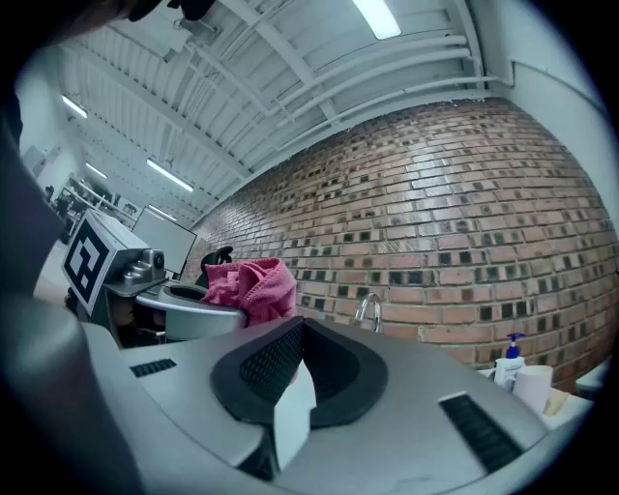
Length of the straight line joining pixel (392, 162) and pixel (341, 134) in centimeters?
68.1
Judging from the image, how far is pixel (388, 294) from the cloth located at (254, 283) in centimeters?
48.4
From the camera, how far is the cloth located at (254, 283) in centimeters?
13.5
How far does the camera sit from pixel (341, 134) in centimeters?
106.9
